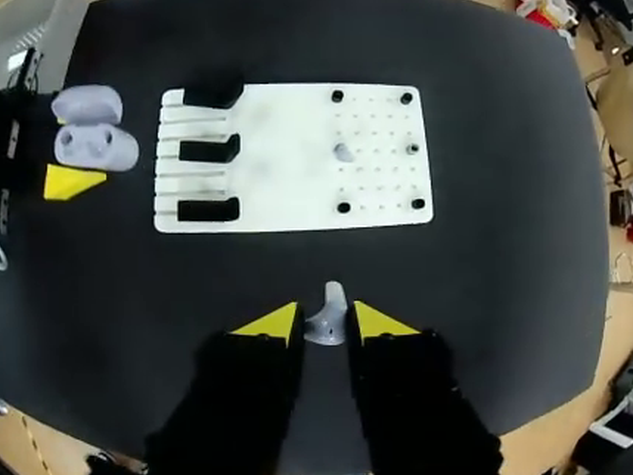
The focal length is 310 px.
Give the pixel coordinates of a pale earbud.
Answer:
(326, 319)

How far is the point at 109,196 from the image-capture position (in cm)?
29.9

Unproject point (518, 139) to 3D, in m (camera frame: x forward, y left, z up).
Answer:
(0.335, -0.267, 0.122)

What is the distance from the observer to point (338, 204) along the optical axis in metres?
0.313

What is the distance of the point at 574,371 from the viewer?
1.143ft

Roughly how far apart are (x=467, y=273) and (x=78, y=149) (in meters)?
0.371

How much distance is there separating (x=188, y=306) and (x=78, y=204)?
184 mm

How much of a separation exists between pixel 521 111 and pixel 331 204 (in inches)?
11.79

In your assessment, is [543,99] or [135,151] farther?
[543,99]

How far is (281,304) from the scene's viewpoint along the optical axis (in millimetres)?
315

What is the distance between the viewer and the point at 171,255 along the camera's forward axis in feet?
1.002

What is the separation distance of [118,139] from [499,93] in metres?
0.426

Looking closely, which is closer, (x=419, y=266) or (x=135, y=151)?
(x=135, y=151)

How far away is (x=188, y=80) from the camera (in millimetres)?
306

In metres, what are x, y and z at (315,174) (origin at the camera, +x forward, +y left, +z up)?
(0.311, 0.002, 0.063)

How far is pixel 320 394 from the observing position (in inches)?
12.54

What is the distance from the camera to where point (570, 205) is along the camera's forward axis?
34.3cm
